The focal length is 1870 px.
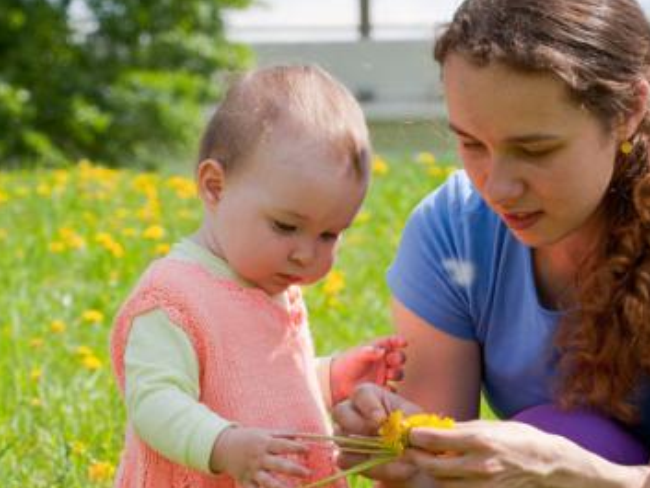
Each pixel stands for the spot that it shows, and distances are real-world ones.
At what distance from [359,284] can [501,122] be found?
3.36 meters

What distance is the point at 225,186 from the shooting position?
2.14 metres

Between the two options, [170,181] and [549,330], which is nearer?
[549,330]

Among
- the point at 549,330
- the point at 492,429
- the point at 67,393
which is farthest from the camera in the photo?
the point at 67,393

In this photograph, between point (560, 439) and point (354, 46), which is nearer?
point (560, 439)

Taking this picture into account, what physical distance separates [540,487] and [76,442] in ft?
5.46

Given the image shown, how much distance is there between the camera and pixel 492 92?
6.88ft

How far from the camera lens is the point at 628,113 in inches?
87.3

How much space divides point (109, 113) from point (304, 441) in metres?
16.4

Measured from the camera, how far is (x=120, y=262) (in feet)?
18.6

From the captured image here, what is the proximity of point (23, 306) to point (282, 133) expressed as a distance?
10.0 feet

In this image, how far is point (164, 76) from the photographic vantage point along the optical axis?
18519 mm

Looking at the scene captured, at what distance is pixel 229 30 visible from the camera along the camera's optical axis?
63.8 feet

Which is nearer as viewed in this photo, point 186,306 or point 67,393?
point 186,306

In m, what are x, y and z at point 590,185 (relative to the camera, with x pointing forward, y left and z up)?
(2.17, -0.31, 0.07)

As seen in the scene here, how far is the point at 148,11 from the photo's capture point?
18450 millimetres

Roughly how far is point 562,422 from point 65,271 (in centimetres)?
361

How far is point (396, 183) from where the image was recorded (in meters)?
7.46

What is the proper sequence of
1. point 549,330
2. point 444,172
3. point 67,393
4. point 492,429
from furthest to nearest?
point 444,172 → point 67,393 → point 549,330 → point 492,429

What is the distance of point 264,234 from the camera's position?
6.87 feet

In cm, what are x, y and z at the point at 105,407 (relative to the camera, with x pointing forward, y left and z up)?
(387, 44, -33)

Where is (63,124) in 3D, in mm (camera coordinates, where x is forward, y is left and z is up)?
(18629, 2527, 1158)

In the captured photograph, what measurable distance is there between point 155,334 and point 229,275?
12 cm
